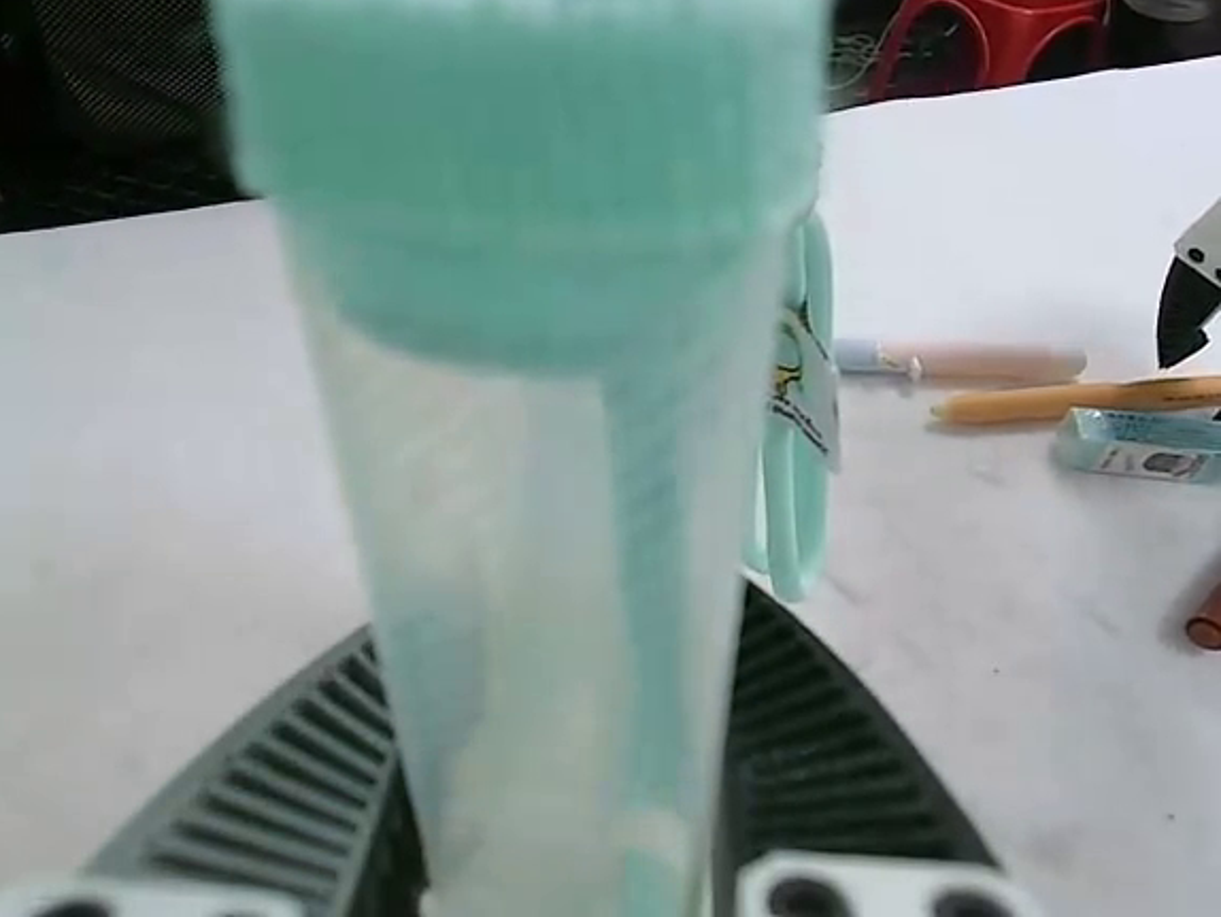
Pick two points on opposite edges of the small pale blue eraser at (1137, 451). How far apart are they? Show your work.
Real size ≈ 1.9 cm
Opposite edges: (1135, 475), (1142, 414)
Apparent size = √((1142 − 1135)² + (475 − 414)²) = 61 px
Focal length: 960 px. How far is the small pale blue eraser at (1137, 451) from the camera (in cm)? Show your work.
Distance from the camera = focal length × real size / apparent size = 960 × 1.9 / 61 = 29.9 cm
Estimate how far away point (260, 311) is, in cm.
36.9
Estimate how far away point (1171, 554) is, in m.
0.26
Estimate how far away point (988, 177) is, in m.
0.39
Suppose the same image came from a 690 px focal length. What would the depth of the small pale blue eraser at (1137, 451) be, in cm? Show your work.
Distance from the camera = focal length × real size / apparent size = 690 × 1.9 / 61 = 21.5 cm
